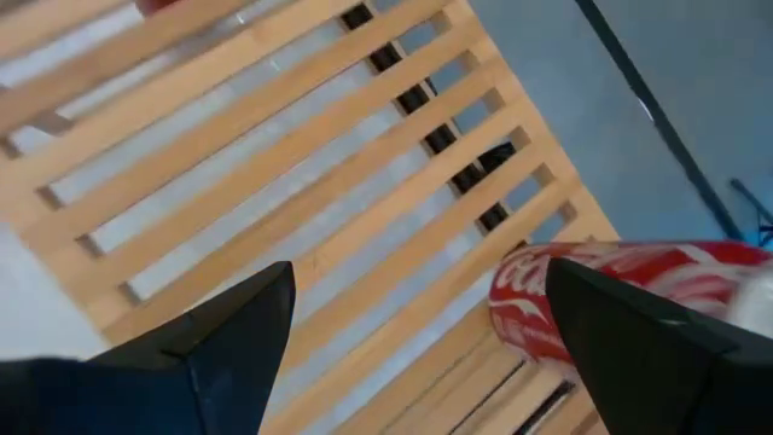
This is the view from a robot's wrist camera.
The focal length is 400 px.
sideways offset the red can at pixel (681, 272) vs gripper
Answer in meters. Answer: 0.092 meters right
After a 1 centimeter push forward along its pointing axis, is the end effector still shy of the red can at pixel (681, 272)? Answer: yes
